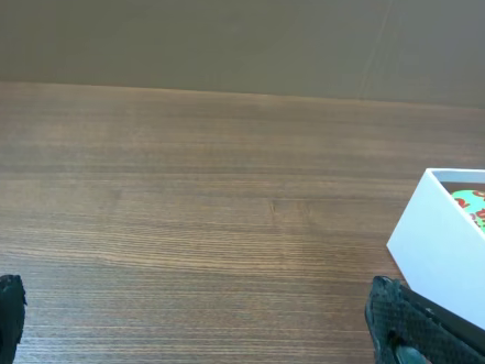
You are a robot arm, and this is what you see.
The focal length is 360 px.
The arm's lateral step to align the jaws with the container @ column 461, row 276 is 7.1 inches right.
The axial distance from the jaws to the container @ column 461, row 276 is 4.5 inches.
